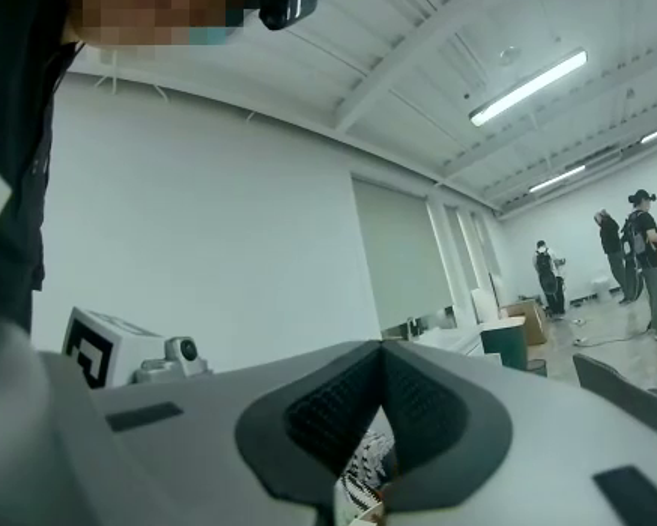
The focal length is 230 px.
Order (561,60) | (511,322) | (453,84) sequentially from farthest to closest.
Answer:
(511,322) → (453,84) → (561,60)

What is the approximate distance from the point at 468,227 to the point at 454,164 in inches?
54.16

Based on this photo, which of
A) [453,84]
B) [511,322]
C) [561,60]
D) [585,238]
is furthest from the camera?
[585,238]

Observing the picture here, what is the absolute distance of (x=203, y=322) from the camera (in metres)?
1.18

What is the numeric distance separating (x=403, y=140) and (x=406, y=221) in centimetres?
97.8

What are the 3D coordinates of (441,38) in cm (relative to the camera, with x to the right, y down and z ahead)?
(62.8, -141.1, 88.9)

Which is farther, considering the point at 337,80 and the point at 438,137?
the point at 438,137

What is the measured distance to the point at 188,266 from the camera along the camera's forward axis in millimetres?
1209

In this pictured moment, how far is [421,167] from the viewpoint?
98.95 inches

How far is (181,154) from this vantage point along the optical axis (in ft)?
4.23

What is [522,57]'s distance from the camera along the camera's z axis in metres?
0.99

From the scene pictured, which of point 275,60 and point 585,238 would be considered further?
point 585,238

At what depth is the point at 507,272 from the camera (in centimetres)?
378.4

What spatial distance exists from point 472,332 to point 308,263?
4.626ft

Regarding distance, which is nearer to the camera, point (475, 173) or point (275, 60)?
point (275, 60)

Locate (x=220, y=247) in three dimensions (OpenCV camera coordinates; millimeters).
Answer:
(-632, -79, 1322)

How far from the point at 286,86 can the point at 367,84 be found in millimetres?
645

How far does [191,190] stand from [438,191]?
3.09 metres

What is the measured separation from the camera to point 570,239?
9.470 feet

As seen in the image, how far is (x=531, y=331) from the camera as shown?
2.44 metres

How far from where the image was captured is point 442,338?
171.2cm

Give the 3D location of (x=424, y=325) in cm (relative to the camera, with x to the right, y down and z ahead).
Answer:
(108.4, 75.8, 247.2)

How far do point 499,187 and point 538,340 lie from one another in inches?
113.59
